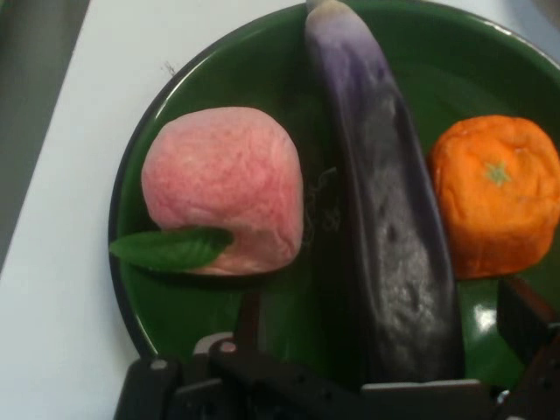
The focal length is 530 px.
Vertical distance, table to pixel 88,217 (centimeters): 0.0
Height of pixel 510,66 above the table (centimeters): 2.4
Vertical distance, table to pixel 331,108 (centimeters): 4.6
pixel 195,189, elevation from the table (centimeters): 6.7
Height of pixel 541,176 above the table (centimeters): 5.0
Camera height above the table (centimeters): 23.8
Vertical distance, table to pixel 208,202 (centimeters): 6.5
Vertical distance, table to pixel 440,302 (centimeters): 4.3
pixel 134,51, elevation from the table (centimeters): 0.0
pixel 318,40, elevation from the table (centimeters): 4.9
